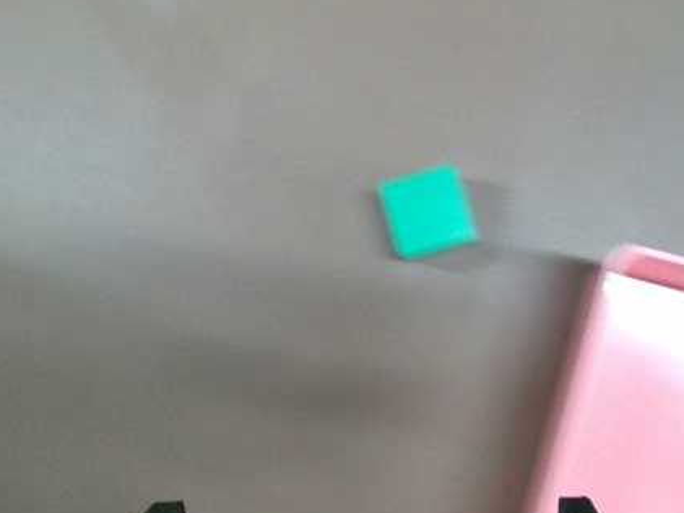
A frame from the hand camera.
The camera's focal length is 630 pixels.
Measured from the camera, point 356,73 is 45 centimetres away.
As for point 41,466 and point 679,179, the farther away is point 41,466.
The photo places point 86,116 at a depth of 50 centimetres.
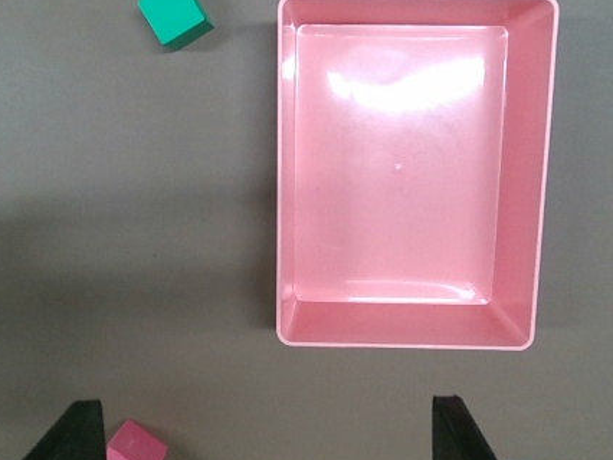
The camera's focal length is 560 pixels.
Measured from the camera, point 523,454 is 65 centimetres away.
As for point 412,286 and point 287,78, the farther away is point 412,286.
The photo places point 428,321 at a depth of 58 centimetres.
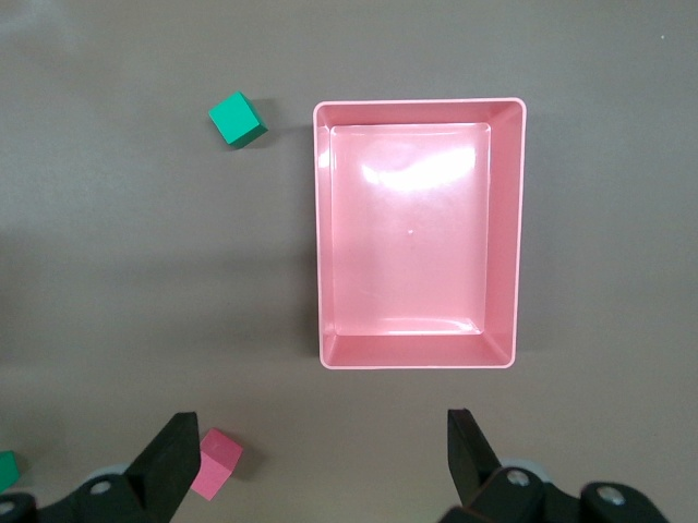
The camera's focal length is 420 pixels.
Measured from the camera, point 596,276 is 59 centimetres away.
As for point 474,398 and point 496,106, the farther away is point 474,398.
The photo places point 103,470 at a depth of 68 centimetres.
